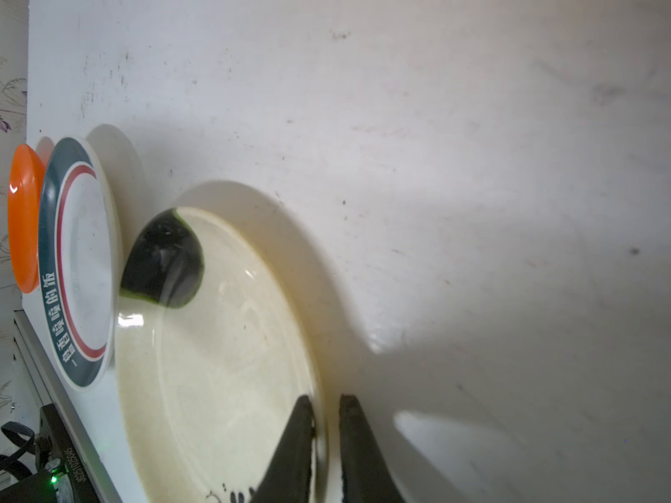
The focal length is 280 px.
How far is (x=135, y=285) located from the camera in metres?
0.152

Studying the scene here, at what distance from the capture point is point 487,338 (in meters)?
0.075

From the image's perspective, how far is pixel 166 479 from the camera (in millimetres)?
145

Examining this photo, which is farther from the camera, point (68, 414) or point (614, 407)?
point (68, 414)

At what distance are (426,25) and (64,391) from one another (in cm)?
45.0

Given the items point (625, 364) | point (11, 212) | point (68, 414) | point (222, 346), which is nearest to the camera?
point (625, 364)

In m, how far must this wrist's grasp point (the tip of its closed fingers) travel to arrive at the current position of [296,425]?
0.019

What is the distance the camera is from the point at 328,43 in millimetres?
96

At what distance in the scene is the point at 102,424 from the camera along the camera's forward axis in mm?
232

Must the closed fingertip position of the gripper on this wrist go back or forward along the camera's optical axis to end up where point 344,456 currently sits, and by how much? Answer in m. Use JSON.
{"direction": "back", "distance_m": 0.025}

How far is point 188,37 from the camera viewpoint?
0.467 ft

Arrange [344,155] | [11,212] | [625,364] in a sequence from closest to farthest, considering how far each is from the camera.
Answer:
[625,364] < [344,155] < [11,212]

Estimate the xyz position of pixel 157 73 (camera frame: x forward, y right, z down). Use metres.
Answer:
(0.161, -0.105, -0.098)

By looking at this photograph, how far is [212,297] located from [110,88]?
7.25 inches

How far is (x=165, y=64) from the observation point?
0.155 meters

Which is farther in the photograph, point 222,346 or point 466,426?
point 222,346

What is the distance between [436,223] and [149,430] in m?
0.181

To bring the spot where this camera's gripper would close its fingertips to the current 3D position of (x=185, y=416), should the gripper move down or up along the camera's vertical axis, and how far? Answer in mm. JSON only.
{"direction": "down", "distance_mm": 32}

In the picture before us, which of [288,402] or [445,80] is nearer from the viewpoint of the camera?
[445,80]

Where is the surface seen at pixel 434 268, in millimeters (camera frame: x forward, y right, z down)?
(81, 28, 5)

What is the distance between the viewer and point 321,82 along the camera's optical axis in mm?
98

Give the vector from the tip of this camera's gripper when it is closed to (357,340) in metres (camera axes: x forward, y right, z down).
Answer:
(0.001, 0.012, -0.022)

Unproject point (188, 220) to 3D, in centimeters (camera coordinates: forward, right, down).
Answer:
(12.3, -6.6, -1.3)

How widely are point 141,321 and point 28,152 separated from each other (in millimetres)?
266

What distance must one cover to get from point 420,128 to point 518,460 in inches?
3.35

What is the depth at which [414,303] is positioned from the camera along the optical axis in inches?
3.33

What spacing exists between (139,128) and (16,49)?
402 millimetres
